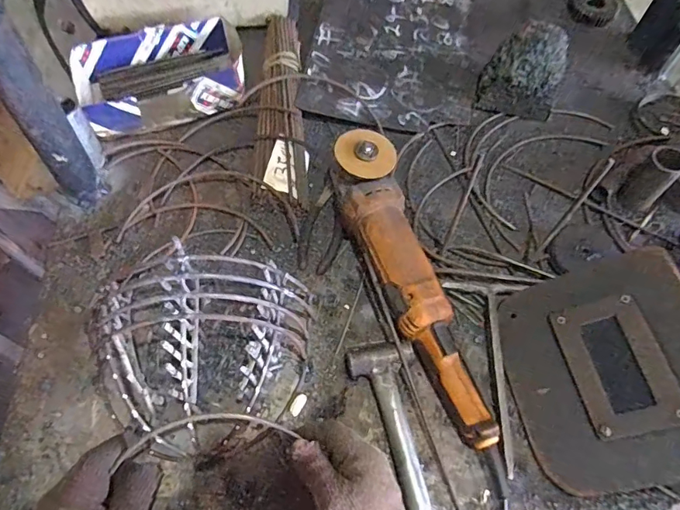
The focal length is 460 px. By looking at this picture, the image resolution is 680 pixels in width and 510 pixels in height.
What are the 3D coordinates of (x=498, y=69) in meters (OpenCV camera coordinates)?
(0.221, -0.259, 0.681)

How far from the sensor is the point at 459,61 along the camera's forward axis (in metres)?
0.763

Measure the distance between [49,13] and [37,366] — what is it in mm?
783

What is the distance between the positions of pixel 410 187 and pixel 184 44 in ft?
1.355

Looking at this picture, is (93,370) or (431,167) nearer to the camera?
(93,370)

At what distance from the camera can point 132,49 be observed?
0.705 metres

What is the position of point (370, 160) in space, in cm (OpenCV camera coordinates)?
(3.4, -11.0, 55.3)

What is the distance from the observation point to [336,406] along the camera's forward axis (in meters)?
0.497

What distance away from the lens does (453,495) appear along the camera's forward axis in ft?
1.457

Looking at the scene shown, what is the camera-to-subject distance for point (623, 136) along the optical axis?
0.690 m

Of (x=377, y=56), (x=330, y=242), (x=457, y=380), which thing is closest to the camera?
(x=457, y=380)

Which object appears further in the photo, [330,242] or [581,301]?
[330,242]

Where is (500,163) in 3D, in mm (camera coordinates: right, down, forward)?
(225, -126, 671)

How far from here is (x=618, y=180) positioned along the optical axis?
621 millimetres

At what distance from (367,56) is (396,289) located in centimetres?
42.0

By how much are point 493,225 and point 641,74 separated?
38.3cm

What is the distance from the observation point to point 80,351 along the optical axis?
502mm

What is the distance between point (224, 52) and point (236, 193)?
0.867ft

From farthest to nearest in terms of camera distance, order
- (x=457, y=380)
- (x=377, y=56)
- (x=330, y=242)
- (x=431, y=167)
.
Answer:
(x=377, y=56), (x=431, y=167), (x=330, y=242), (x=457, y=380)

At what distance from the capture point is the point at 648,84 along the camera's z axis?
0.746m

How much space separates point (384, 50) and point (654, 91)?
41.1 centimetres

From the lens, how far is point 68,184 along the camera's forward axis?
56.9 cm
